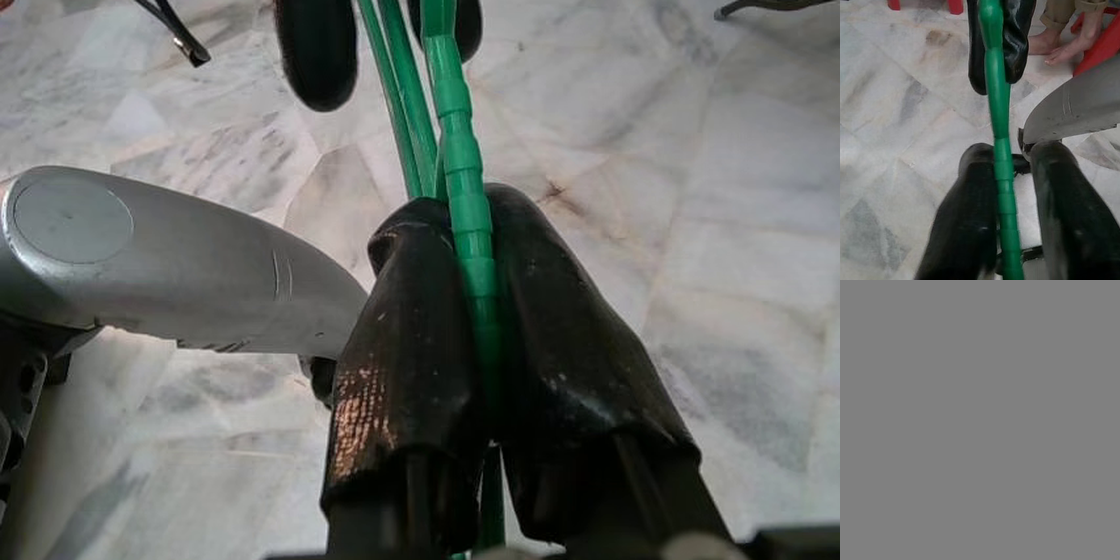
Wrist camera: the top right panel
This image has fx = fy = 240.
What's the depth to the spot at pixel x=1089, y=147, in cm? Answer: 97.0 cm
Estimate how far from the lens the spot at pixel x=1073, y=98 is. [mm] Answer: 333 mm
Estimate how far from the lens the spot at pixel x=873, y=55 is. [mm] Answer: 1028 mm
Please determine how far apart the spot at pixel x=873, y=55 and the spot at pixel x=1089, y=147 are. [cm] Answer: 98.8 cm
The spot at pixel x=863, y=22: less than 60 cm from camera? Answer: no
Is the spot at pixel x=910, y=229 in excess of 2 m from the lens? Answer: no
